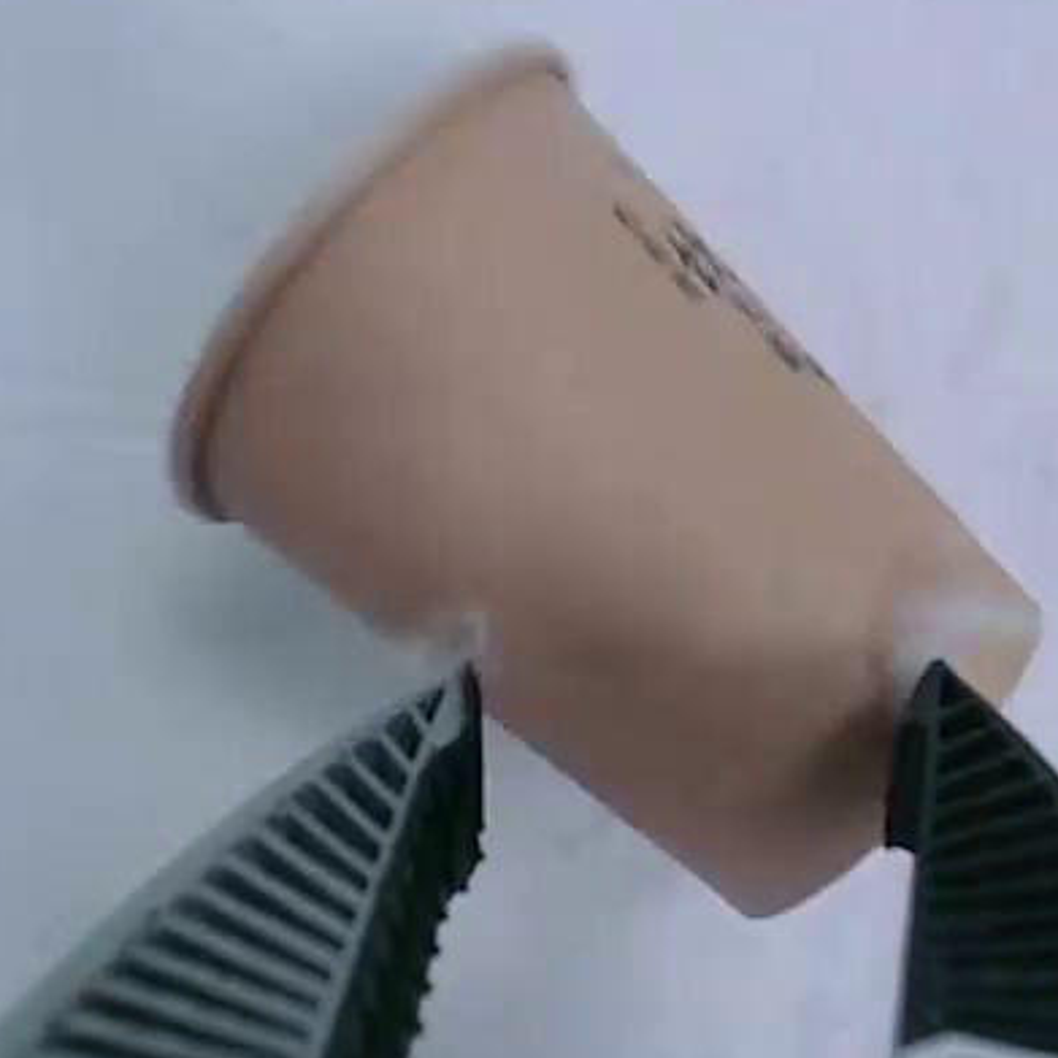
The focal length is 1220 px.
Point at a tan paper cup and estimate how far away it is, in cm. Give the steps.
Pixel: (496, 399)
Opposite edges: (313, 212), (874, 843)
Size in the image = sqrt((874 - 313)^2 + (843 - 212)^2) = 844 px
True size: about 9.0 cm
Distance from the camera = focal length * true size / size in the image = 1220 * 9.0 / 844 = 13.0 cm
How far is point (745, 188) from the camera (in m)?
0.180
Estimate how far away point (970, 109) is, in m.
0.172
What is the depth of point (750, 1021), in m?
0.173
